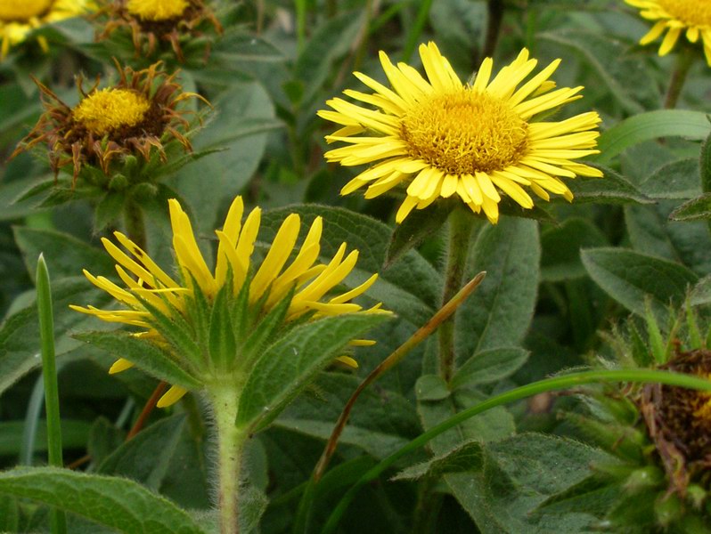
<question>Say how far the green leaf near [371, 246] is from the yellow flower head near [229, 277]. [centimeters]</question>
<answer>The distance separating the green leaf near [371, 246] and the yellow flower head near [229, 277] is roughly 3 cm.</answer>
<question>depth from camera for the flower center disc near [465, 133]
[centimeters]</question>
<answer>Relative to the camera, the flower center disc near [465, 133] sits at a depth of 17 cm.</answer>
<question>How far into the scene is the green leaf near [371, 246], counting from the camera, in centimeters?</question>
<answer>Relative to the camera, the green leaf near [371, 246] sits at a depth of 18 cm.</answer>
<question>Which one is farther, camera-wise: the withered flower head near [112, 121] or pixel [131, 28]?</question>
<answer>For the withered flower head near [112, 121] versus pixel [131, 28], the deeper object is pixel [131, 28].</answer>
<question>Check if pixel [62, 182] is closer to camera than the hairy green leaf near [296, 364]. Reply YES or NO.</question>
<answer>NO</answer>
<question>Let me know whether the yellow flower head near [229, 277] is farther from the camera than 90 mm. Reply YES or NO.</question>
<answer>YES</answer>
